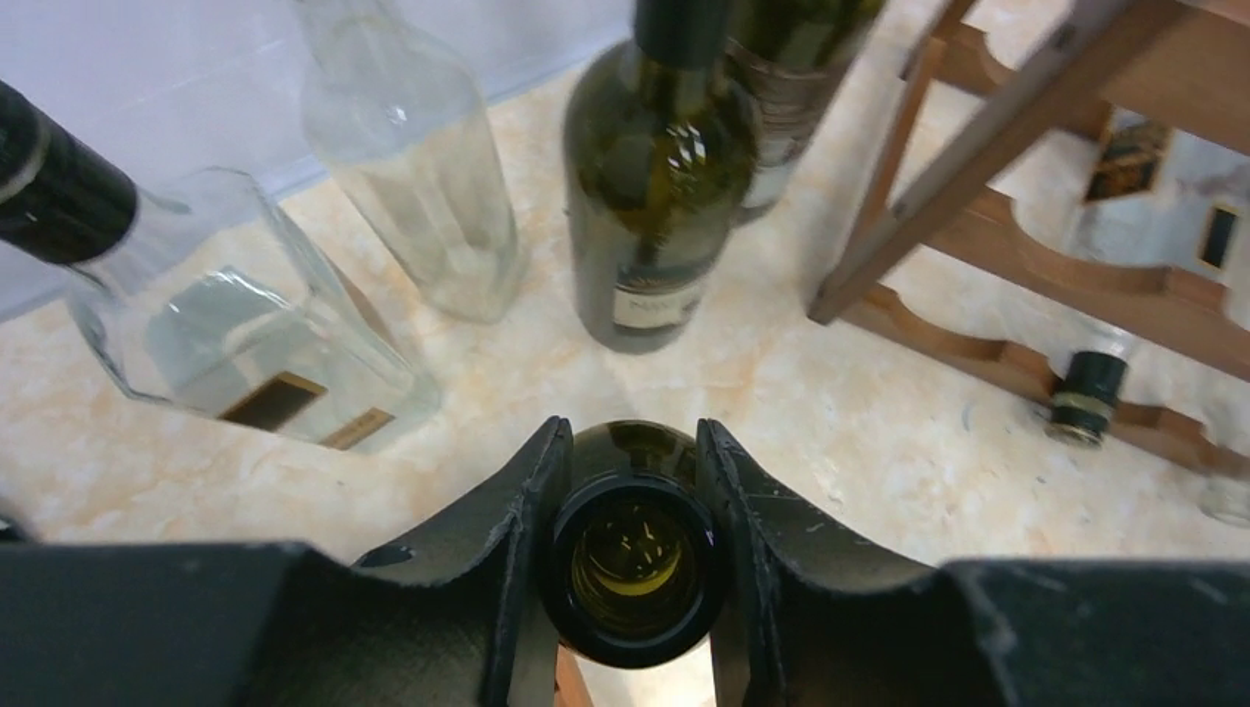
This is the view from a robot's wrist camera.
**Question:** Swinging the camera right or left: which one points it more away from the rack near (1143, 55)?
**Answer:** left

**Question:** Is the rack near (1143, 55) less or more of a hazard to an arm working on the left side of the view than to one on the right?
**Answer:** less

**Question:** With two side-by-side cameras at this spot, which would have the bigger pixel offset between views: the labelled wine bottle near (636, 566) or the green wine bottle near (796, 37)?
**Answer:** the labelled wine bottle

